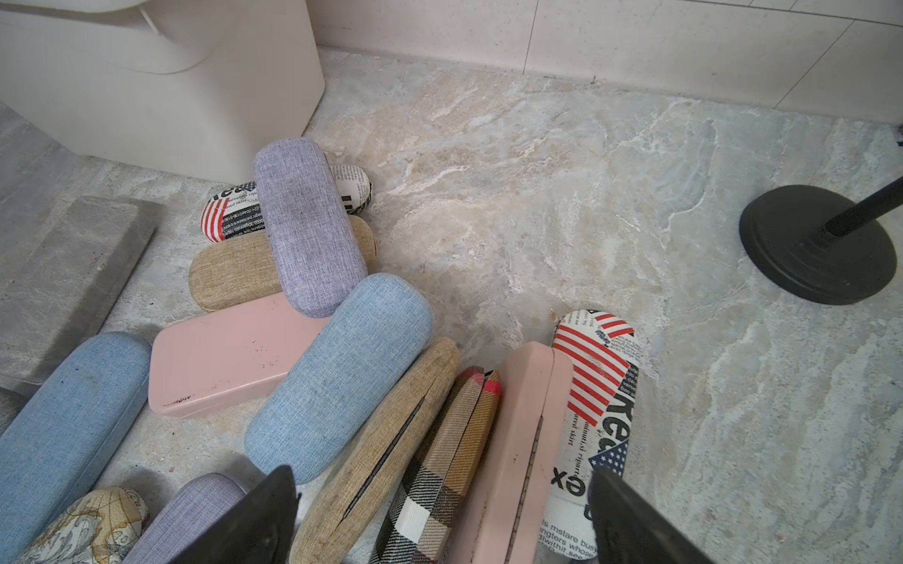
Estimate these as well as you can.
After a pan to centre the pink case at [224, 357] that goes twice as far as needed, on which side of centre does the pink case at [224, 357] end up, left or right? Answer: Right
Moving sideways, through which edge could the pink case at [224, 357] leave the frame only after the longer trip: left or right? Answer: Right
